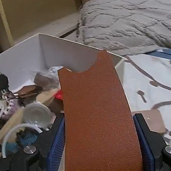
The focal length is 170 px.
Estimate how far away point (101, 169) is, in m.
0.080
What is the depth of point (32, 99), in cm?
34.4
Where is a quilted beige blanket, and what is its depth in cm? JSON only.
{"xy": [167, 17], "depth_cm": 56.8}
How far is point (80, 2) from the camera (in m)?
1.105
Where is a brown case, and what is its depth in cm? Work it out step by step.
Position in the image: (98, 127)
Edges: (64, 126), (133, 122)
Size in pixels = √((133 - 64)² + (126 - 122)²) = 69 px
Real size ≈ 4.2 cm
Distance = focal length × real size / size in pixels = 170 × 4.2 / 69 = 10.3 cm
